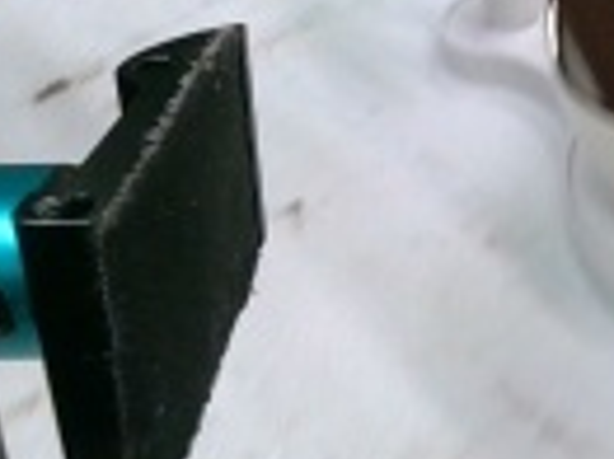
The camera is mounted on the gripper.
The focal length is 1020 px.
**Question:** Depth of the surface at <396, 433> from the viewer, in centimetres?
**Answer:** 26.7 cm

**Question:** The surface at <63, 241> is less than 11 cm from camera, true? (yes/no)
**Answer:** yes

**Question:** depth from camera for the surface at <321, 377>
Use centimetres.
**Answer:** 29.1 cm

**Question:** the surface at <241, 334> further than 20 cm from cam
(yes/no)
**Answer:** yes

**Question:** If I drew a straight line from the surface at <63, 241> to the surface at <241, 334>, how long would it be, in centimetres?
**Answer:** 23.9 cm

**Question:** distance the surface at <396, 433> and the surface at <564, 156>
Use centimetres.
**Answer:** 11.4 cm

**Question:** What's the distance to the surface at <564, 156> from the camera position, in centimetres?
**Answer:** 32.7 cm

